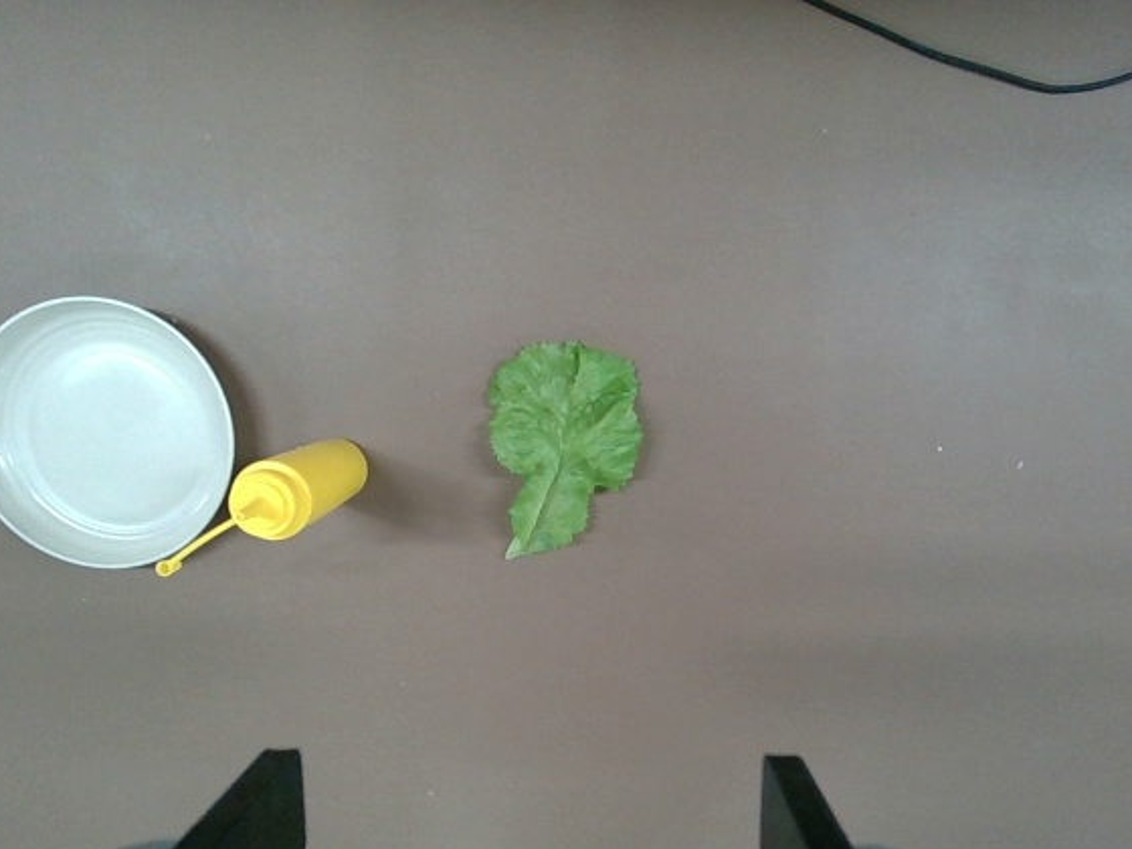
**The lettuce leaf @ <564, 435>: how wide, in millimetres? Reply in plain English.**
The true width of the lettuce leaf @ <564, 435> is 105 millimetres.

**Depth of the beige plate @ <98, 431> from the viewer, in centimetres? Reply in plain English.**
The camera sees the beige plate @ <98, 431> at a depth of 58 centimetres.

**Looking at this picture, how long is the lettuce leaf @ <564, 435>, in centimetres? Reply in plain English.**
Taking its longest dimension, the lettuce leaf @ <564, 435> measures about 15 centimetres.

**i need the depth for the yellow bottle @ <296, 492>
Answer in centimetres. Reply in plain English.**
Seen from the camera, the yellow bottle @ <296, 492> lies at a depth of 45 centimetres.

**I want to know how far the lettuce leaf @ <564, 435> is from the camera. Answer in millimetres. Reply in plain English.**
From the lens, the lettuce leaf @ <564, 435> is about 568 millimetres away.

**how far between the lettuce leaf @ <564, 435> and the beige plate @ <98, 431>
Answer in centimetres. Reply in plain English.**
The beige plate @ <98, 431> lies at a distance from the lettuce leaf @ <564, 435> of about 35 centimetres.

